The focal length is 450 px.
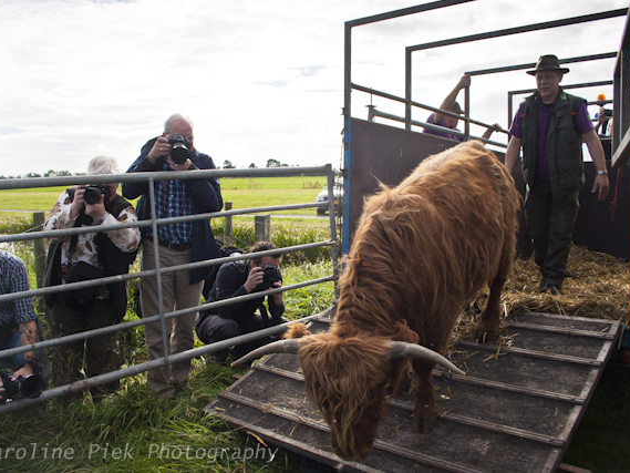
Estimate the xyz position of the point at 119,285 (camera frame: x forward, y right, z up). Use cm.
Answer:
(347, -151, -38)

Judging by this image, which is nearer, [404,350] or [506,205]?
[404,350]

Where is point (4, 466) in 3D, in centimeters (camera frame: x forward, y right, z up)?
(280, -192, -143)

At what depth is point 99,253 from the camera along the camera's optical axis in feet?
11.2

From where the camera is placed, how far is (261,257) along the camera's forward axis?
4325 mm

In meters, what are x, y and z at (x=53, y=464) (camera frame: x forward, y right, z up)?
(2.83, -1.64, -1.43)

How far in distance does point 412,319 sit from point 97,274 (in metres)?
2.32

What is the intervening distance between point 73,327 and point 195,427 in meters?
1.21

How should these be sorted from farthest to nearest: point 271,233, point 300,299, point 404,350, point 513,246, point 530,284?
1. point 271,233
2. point 300,299
3. point 530,284
4. point 513,246
5. point 404,350

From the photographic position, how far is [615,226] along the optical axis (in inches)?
236

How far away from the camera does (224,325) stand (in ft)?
14.0

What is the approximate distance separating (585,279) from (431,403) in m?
3.09

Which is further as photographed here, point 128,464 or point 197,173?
point 197,173

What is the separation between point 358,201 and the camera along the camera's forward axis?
14.8 ft

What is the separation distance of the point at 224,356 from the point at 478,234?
9.05 feet

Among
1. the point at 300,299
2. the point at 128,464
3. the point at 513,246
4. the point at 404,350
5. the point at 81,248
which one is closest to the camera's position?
the point at 404,350

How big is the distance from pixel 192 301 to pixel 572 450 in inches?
127

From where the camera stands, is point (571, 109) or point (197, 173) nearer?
point (197, 173)

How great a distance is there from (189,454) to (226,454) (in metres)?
0.25

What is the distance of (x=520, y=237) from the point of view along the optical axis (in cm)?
619

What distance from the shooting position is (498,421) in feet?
9.43

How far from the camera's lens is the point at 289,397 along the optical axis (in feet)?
11.4

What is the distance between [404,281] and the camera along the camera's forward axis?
112 inches
